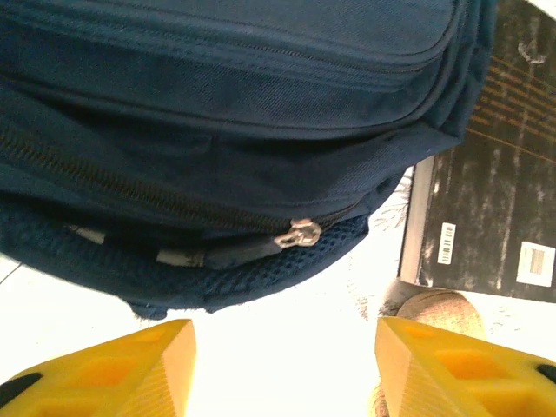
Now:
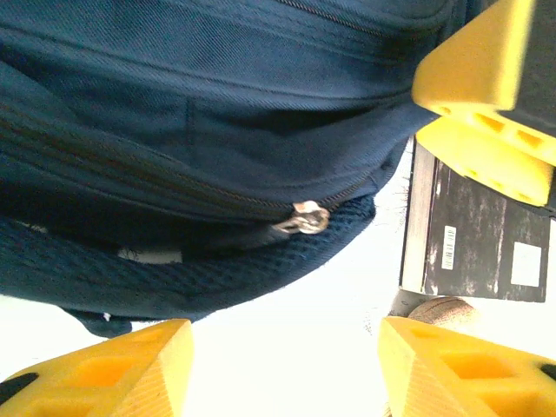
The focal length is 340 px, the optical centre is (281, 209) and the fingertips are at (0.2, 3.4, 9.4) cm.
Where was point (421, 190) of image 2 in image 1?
[420, 189]
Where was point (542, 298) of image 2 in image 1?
[554, 298]
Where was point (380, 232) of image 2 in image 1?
[380, 227]
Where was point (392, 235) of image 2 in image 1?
[392, 230]
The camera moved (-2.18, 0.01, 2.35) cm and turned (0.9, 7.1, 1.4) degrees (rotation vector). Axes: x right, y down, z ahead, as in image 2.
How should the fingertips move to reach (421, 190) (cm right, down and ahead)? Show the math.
In image 1: (420, 189)
Lens distortion: small
Without the rotation = (420, 189) rotated by (-0.9, -7.1, -1.4) degrees = (372, 192)
Parallax in x = 372 − 421 = -49 px
Pixels from centre = 372 − 281 = 91 px
Depth = (focal length × move right − pixels from centre × move ahead) / parallax = (340 × (-2.18) − 91 × 2.35) / (-49) = (-741.2 − 213.85) / (-49) = -955.05 / (-49) = 19.5 cm
Right of the camera = (x − centre x) × depth / focal length = (421 − 281) × 19.5 / 340 = 8.0 cm
Down from the camera = (y − centre y) × depth / focal length = (190 − 209) × 19.5 / 340 = -1.1 cm
Offset = (right, down, depth) − fingertips = (8.0, -1.1, 19.5) − (0.2, 3.4, 9.4) = (7.8, -4.5, 10.1) cm
Is that point where the fingertips would close? no
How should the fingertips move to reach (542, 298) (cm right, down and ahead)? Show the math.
In image 1: (554, 298)
Lens distortion: small
Without the rotation = (554, 298) rotated by (-0.9, -7.1, -1.4) degrees = (493, 290)
Parallax in x = 493 − 542 = -49 px
Pixels from centre = 493 − 281 = 212 px
Depth = (focal length × move right − pixels from centre × move ahead) / parallax = (340 × (-2.18) − 212 × 2.35) / (-49) = (-741.2 − 498.2) / (-49) = -1239.4 / (-49) = 25.3 cm
Right of the camera ≈ 19.8 cm
Down from the camera ≈ 6.8 cm
Offset = (right, down, depth) − fingertips = (19.8, 6.8, 25.3) − (0.2, 3.4, 9.4) = (19.6, 3.4, 15.9) cm
Is that point where the fingertips would close? no
